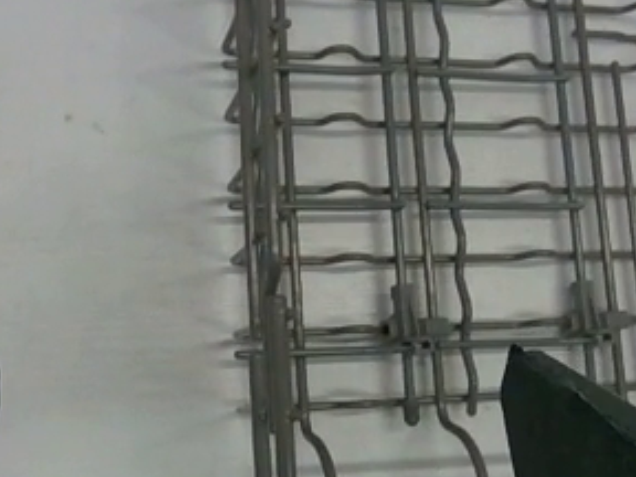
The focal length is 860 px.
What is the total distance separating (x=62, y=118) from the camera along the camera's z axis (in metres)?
0.340

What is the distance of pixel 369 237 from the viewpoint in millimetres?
359

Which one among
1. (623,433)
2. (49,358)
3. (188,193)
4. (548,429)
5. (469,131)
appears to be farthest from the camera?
(469,131)

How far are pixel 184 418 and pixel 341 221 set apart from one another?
10.2 centimetres

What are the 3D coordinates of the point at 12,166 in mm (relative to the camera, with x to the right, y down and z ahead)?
(-119, -28, 332)

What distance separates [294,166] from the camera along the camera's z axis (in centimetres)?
35.6

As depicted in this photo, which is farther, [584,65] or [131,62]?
[584,65]

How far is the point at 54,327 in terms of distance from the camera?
1.064 feet

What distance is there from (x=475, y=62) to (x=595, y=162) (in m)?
0.069

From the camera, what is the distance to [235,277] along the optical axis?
344mm

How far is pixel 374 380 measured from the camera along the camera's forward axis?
1.144ft

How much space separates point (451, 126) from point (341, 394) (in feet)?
0.407

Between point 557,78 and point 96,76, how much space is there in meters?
0.203

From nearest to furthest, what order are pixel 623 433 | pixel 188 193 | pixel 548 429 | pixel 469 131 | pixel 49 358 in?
pixel 623 433, pixel 548 429, pixel 49 358, pixel 188 193, pixel 469 131

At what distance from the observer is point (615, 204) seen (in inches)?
15.36

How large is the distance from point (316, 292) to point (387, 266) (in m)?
0.032

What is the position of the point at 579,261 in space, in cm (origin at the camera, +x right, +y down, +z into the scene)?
(11.3, 1.0, 37.6)

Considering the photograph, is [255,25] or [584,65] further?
[584,65]

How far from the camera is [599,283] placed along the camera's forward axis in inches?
14.98

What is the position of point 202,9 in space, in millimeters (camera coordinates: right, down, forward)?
(-49, -95, 362)

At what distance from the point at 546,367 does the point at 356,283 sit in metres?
0.218

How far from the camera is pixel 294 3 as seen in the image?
1.214ft
